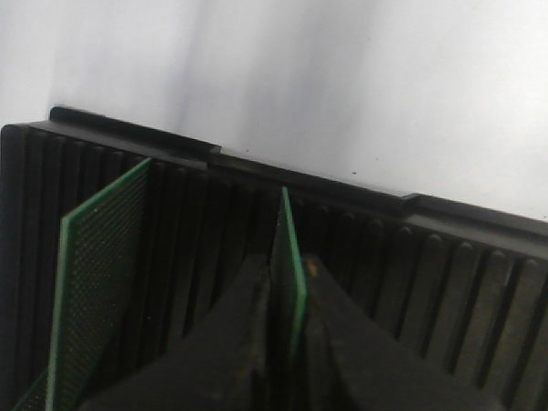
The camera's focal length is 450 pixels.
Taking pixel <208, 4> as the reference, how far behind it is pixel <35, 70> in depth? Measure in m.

0.031 metres.

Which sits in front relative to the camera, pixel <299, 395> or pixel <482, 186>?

Pixel <299, 395>.

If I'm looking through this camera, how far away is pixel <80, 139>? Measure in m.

0.180 metres.

